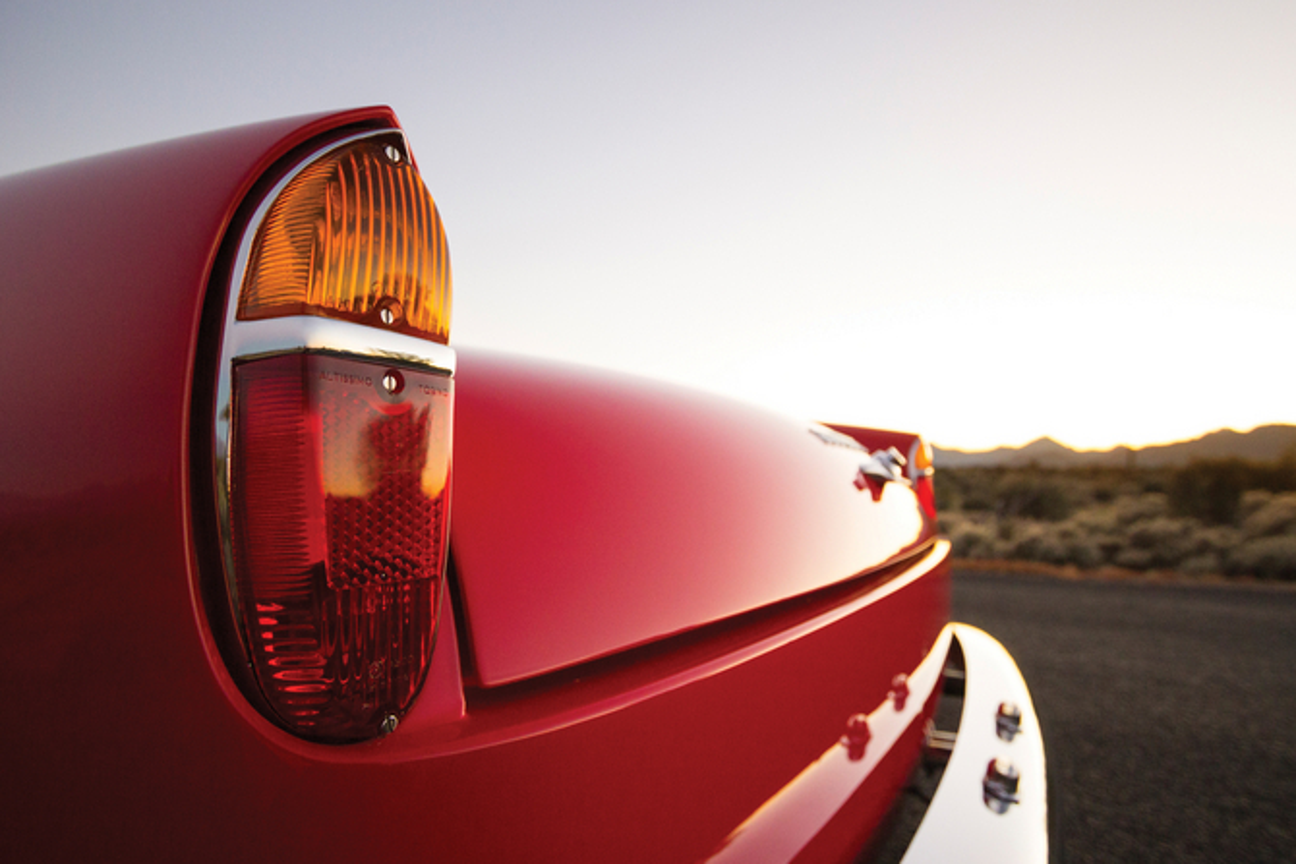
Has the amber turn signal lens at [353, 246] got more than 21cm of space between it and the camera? yes
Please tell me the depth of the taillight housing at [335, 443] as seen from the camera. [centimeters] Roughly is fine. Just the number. 26
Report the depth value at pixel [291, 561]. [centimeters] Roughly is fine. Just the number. 26
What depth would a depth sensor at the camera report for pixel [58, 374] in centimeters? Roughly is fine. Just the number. 28
